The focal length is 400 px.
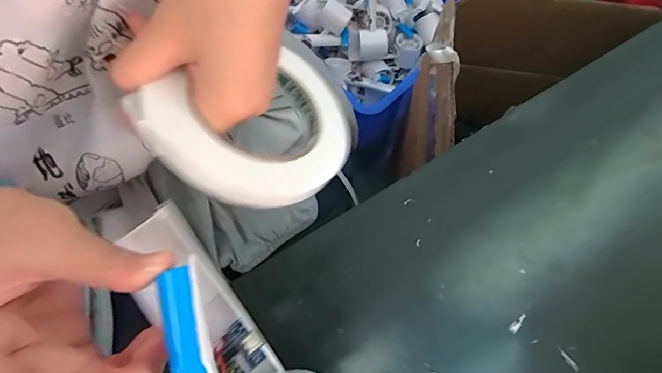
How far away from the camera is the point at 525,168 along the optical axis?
248 millimetres

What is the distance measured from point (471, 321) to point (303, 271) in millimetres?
99

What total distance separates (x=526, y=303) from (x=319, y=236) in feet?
0.412

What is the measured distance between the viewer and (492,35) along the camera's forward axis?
1.834 ft

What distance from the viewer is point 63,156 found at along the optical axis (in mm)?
282

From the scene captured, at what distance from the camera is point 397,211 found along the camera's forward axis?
0.244 metres

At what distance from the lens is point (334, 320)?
0.741 ft

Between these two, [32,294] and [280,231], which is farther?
[280,231]

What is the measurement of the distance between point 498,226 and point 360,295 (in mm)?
92

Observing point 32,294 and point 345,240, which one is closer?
point 32,294

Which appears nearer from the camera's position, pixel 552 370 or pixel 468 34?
pixel 552 370

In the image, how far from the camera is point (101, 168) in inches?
11.05

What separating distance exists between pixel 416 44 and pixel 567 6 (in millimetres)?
402

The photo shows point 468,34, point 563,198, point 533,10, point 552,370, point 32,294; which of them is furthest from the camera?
point 468,34

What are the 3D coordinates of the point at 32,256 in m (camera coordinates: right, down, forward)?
(-0.118, 0.028, 0.171)

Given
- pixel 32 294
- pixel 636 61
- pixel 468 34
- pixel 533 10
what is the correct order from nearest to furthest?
pixel 32 294 → pixel 636 61 → pixel 533 10 → pixel 468 34

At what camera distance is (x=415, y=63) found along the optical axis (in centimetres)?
85.1

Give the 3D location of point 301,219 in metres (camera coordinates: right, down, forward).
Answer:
(-0.027, 0.032, 0.393)

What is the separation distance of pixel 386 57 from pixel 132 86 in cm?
72.6

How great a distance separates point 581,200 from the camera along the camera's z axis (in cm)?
23.6

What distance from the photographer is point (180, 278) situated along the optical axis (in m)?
0.168

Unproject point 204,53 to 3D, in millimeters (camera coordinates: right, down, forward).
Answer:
(-61, -65, 198)

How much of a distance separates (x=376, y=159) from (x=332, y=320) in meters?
0.790
